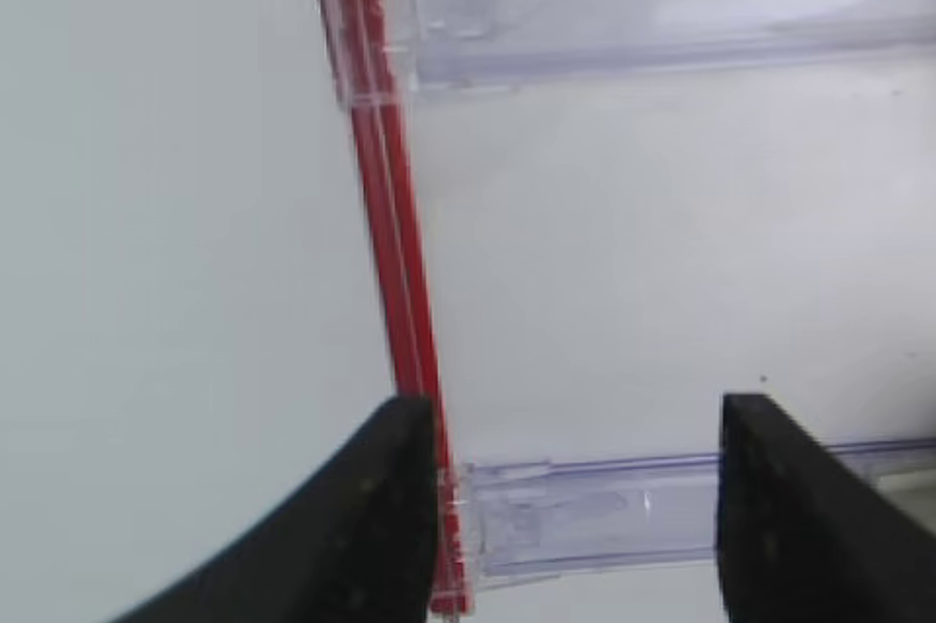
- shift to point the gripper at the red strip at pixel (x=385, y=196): Left: 1.6 in and up: 0.1 in
